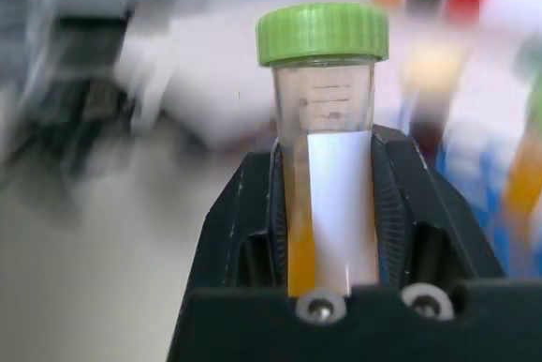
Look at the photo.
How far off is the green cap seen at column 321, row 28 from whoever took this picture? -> 3.0 inches
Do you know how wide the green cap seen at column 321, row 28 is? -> 0.4 inches
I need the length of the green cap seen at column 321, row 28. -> 1.2 inches
